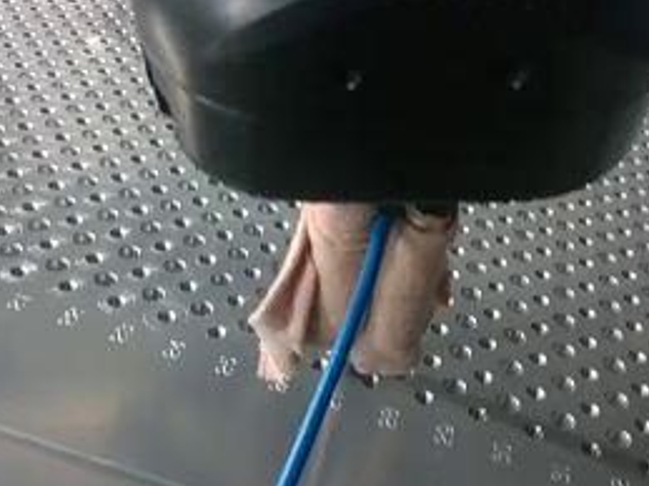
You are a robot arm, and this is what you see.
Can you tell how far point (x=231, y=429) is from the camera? 24.6 cm
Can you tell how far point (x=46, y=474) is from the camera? 22.0 cm
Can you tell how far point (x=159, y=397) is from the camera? 25.2 cm
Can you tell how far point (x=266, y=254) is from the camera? 32.8 cm
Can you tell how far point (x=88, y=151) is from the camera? 37.2 cm
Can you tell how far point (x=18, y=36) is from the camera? 46.9 cm
